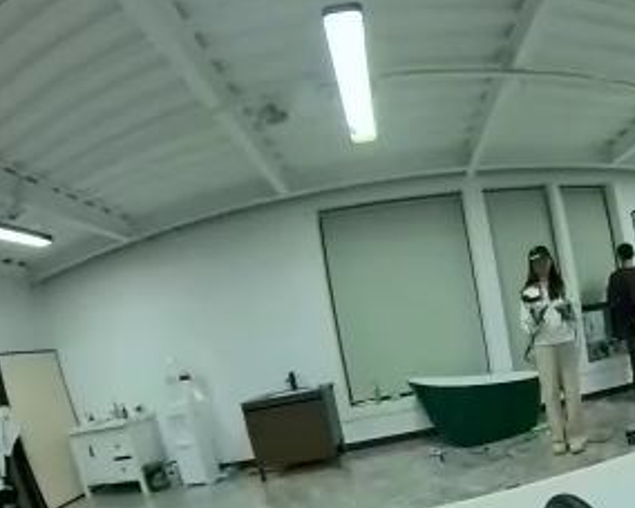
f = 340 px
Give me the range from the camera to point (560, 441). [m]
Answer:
2.074
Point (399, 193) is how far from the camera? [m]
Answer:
4.387
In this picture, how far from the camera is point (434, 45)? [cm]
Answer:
254.6
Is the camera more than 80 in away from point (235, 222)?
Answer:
Yep.
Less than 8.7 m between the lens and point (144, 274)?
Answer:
Yep.
